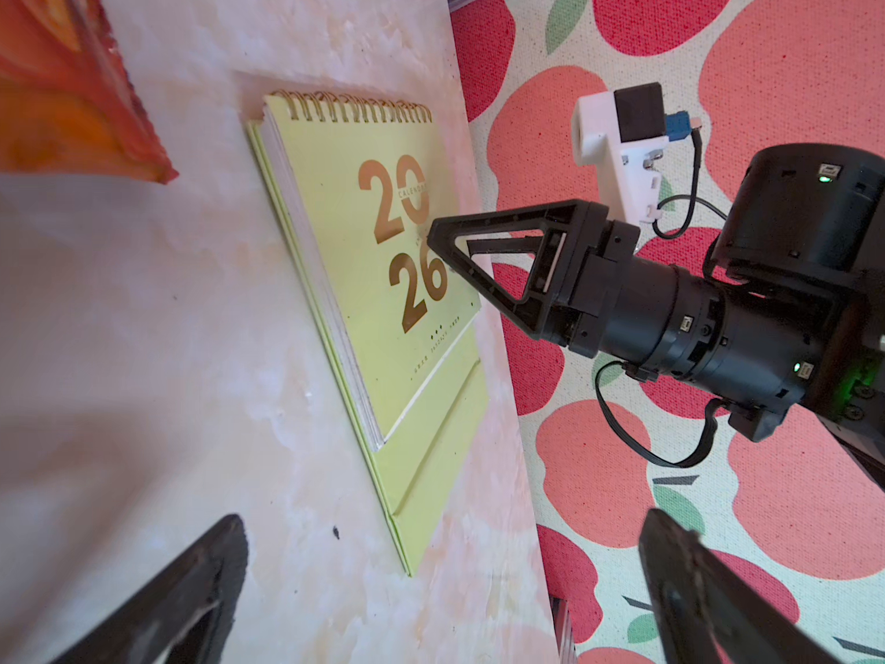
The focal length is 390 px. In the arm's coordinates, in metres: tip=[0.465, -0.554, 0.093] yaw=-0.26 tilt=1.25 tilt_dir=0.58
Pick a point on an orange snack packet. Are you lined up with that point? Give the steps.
Orange snack packet: pixel (11, 89)
Going straight down, the gripper lands at: (243, 510)
Offset right in the image ≈ -0.082 m
Offset up in the image ≈ 0.069 m
Image right, in the arm's axes = (cos(yaw), sin(yaw)) = (cos(-0.26), sin(-0.26)) = (0.966, -0.257)
Image up, in the arm's axes = (-sin(yaw), cos(yaw)) = (0.257, 0.966)
Move = offset right × image right + offset up × image up = -0.082 × (0.966, -0.257) + 0.069 × (0.257, 0.966) = (-0.061, 0.088) m
Goal = tip + move = (0.465, -0.554) + (-0.061, 0.088) = (0.404, -0.466) m
Distance to move = √((-0.061)² + 0.088²) = 0.107 m
Lined up (within 0.02 m)? 0.107 ≥ 0.02, so no
